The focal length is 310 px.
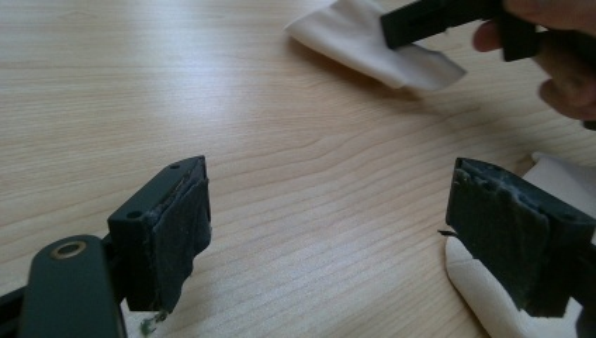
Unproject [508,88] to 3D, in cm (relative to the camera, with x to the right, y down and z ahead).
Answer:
(19.8, -7.7, 28.6)

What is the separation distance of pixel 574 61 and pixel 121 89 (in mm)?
254

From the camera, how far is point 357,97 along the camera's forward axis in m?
0.216

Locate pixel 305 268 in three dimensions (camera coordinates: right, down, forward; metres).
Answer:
(0.003, 0.040, 0.124)

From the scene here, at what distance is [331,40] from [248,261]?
0.176 meters

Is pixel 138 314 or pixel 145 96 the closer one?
pixel 138 314

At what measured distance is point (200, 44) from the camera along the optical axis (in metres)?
0.217

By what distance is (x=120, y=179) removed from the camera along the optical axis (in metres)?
0.132

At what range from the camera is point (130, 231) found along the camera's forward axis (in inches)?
2.46

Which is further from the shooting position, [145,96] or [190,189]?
[145,96]

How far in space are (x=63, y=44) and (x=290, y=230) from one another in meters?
0.179

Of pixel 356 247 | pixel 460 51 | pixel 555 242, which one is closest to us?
pixel 555 242

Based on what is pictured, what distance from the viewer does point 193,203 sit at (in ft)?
0.278

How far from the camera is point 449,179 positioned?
7.09 inches

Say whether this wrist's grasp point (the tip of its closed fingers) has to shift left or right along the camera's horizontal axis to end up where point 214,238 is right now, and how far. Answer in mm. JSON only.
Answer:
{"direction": "left", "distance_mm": 44}

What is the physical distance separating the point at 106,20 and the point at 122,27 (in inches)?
0.54

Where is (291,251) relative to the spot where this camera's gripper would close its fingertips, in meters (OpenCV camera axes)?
(-0.012, 0.027, 0.014)

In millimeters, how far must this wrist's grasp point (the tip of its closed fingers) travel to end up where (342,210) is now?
38

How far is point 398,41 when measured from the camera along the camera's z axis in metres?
0.210

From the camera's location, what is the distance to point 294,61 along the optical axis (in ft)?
0.752

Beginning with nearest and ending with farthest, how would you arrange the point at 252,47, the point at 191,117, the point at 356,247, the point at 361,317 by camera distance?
the point at 361,317
the point at 356,247
the point at 191,117
the point at 252,47

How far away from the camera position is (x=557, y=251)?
0.206 feet

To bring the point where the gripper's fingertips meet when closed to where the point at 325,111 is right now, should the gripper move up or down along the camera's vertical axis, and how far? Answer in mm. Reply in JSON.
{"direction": "up", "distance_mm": 44}

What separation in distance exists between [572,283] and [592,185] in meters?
0.187

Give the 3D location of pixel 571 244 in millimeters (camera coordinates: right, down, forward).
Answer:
(56, 15, 62)

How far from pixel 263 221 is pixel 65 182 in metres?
0.083

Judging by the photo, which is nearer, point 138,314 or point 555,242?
point 555,242
